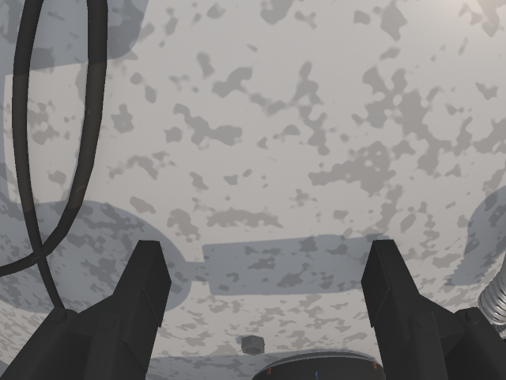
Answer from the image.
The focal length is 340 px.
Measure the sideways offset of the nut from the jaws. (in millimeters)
4 left
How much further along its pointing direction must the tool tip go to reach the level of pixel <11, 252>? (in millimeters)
5
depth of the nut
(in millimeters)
136
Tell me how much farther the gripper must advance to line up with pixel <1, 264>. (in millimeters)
6
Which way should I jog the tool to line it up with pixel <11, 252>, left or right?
left
